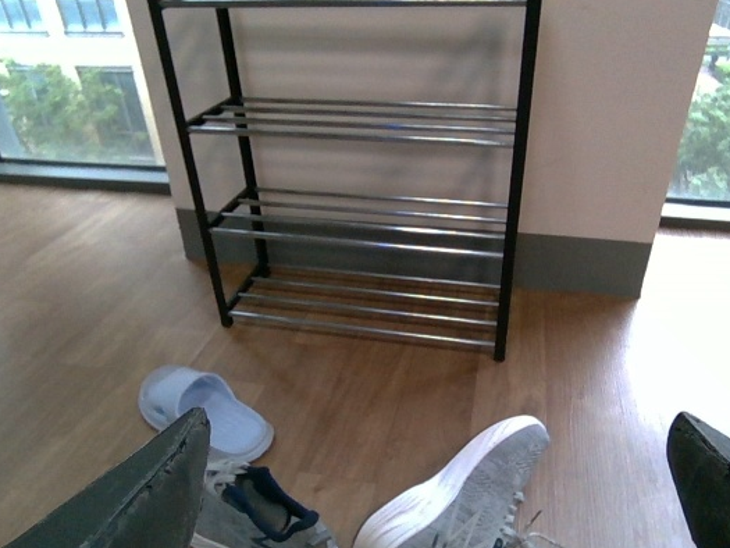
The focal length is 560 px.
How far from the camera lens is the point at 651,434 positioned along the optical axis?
0.76 m

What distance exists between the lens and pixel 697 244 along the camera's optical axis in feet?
4.12

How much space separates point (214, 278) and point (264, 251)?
18.8 cm

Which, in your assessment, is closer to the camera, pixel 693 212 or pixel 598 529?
pixel 598 529

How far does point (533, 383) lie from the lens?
860 millimetres

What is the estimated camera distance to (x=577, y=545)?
2.058 ft

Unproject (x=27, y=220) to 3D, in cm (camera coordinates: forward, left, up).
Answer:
(148.5, 87.7, 13.8)

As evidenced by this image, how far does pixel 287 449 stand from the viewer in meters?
0.77

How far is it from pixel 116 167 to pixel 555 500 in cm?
162.9

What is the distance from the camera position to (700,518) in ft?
0.28

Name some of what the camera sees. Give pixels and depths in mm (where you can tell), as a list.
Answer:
- rack (359, 171)
- tipped sneaker (456, 520): 605 mm

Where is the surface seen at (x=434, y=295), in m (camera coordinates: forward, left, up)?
(1.096, -0.138, -0.043)

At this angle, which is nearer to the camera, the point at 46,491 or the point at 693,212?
the point at 46,491

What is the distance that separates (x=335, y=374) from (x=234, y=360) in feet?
0.58

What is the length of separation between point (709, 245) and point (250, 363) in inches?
41.88

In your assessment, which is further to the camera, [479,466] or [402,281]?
[402,281]

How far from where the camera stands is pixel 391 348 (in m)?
0.95

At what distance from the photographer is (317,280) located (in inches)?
45.86
